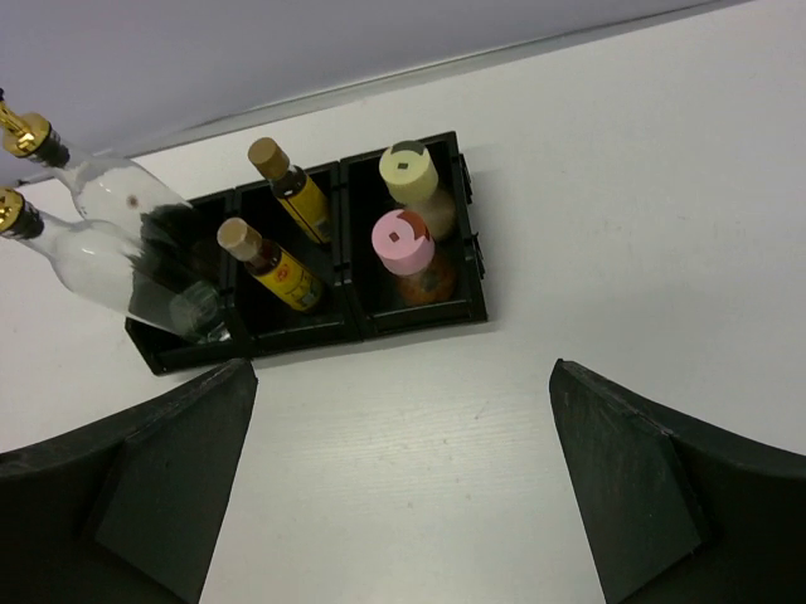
Operator: How far does the camera sit from the table @ x=441, y=441? Round it.
Robot: Maybe 0.45 metres.
Operator: How far does the camera sit from the black tray @ x=367, y=330? Round it.
Robot: Maybe 0.48 metres.
Operator: How far does the camera sit from the pink jar @ x=403, y=234? Round it.
Robot: Maybe 0.41 metres.
Operator: How far does the camera sit from the beige jar @ x=409, y=170? Round it.
Robot: Maybe 0.43 metres.
